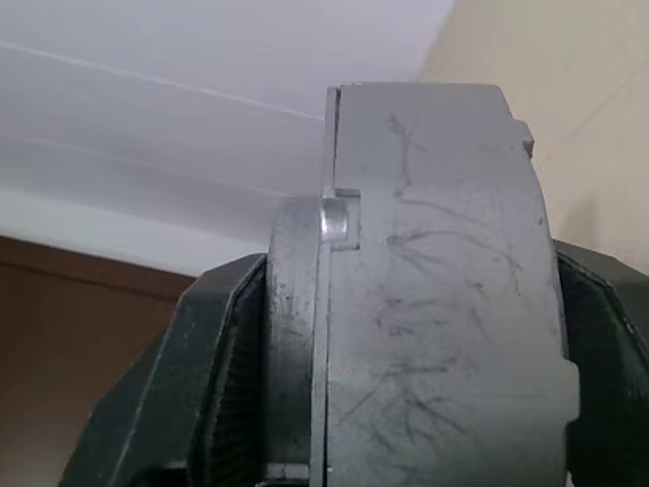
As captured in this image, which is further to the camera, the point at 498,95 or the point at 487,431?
the point at 498,95

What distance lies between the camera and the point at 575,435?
81 mm

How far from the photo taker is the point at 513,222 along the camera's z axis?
0.078 m

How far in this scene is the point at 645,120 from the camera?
0.220 m

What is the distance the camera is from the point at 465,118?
0.094 m

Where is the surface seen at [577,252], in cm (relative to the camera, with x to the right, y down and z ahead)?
(3.8, 0.1, 9.2)

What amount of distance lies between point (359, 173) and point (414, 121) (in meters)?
0.015

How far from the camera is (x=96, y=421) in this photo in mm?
65

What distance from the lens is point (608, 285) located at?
7.6 centimetres

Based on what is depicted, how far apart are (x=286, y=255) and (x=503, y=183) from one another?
0.032 meters

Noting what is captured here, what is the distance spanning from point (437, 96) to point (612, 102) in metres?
0.185

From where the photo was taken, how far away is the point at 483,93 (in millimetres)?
99

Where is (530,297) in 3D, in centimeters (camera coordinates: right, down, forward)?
(2.4, 0.6, 7.3)

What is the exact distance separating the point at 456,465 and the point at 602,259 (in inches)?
1.50

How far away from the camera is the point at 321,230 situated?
0.079m

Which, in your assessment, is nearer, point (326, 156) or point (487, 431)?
point (487, 431)

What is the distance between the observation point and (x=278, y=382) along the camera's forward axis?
81 mm

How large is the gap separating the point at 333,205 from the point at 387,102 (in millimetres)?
25

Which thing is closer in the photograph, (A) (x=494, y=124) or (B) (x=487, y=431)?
(B) (x=487, y=431)

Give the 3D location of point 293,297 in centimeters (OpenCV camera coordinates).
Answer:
(-0.4, 0.7, 8.6)
